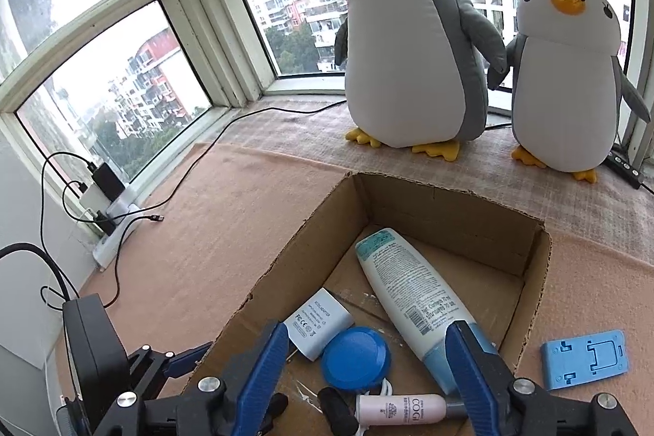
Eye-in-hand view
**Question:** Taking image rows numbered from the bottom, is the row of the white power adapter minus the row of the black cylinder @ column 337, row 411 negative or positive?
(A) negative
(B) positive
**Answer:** B

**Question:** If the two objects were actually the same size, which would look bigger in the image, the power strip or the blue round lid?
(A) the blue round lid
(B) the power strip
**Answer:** A

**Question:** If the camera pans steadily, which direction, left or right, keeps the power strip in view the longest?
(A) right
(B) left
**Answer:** B

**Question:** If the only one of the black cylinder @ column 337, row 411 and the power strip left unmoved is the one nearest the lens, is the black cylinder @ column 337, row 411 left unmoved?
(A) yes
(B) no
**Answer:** A

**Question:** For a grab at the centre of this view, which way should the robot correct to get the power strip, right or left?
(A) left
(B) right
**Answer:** A

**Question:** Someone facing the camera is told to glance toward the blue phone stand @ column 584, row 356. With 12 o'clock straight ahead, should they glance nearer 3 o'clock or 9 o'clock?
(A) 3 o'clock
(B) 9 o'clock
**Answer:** B

